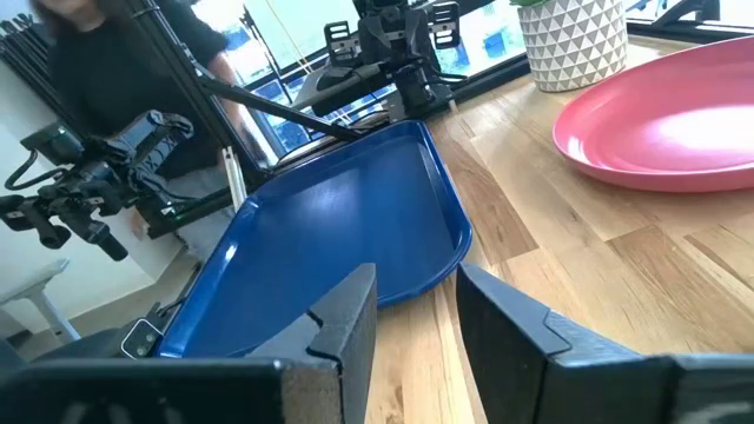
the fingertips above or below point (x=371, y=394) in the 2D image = above
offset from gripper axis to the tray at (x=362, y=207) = 4.1 centimeters to the left, 12.3 centimeters down
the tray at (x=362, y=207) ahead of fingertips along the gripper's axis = 40.2 centimeters
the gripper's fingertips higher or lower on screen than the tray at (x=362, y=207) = lower
